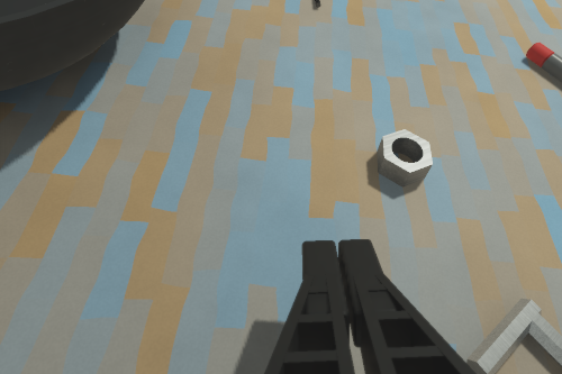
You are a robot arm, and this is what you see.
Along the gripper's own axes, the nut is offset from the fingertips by 3.5cm to the right, 1.7cm up and 5.6cm forward.
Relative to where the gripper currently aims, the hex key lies 6.6cm to the right and 3.1cm down.
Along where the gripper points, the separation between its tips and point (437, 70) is 10.7cm.
